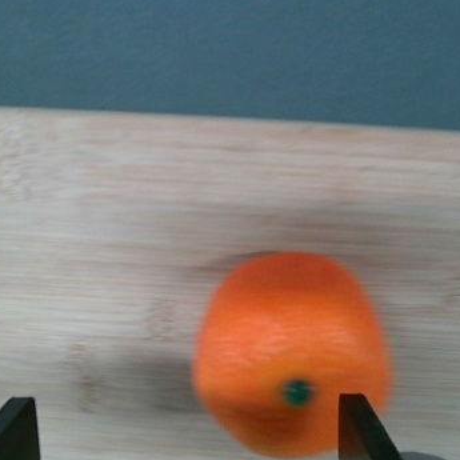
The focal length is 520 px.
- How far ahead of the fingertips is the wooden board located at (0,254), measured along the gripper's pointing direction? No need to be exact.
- 2 in
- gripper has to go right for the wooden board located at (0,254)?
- No
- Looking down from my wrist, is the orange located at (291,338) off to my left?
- No
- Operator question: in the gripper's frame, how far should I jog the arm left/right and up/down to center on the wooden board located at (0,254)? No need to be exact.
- 3 in left and 2 in up
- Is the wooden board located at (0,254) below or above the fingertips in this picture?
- Above
